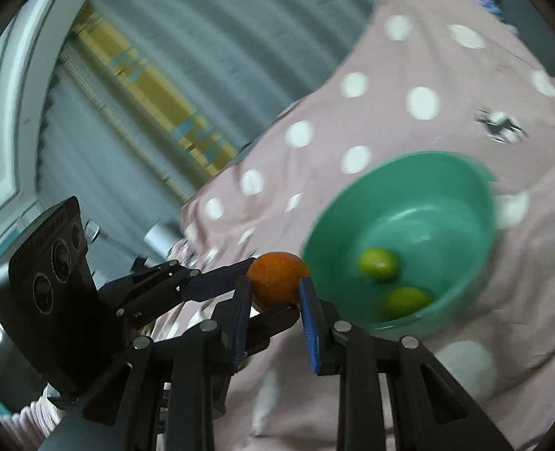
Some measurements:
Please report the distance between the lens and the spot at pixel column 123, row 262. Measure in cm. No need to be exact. 182cm.
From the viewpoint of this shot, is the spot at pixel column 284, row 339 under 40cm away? Yes.
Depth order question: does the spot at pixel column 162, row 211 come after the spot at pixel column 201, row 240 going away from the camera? Yes.
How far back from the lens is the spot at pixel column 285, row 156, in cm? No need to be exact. 58cm.
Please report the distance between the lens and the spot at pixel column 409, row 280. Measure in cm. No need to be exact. 20cm.
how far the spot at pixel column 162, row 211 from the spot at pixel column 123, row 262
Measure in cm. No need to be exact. 100cm.
